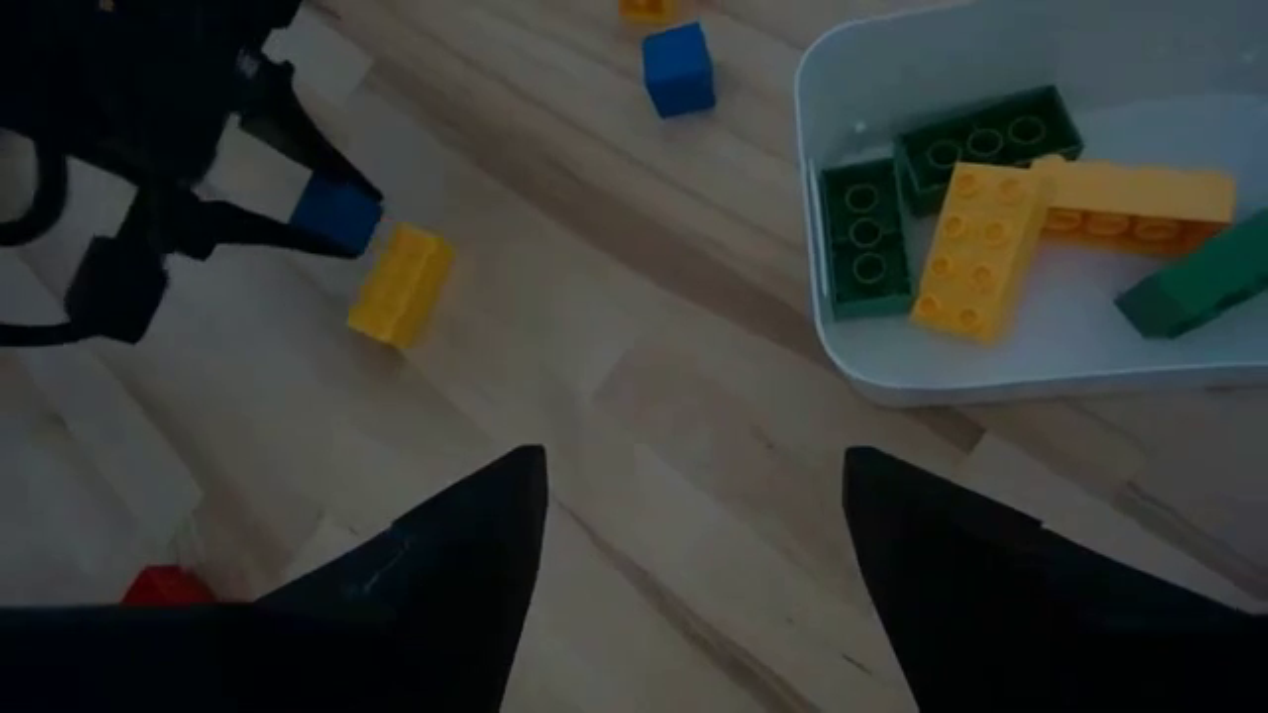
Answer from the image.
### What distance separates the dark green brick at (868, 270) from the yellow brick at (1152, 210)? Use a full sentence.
The distance separating the dark green brick at (868, 270) and the yellow brick at (1152, 210) is roughly 99 mm.

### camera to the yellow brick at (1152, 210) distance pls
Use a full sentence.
The z-distance from the camera to the yellow brick at (1152, 210) is 230 mm.

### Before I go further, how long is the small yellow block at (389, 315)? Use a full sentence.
From one end to the other, the small yellow block at (389, 315) is roughly 64 mm.

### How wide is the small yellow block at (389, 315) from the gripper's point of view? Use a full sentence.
Width-wise, the small yellow block at (389, 315) comes in at 37 mm.

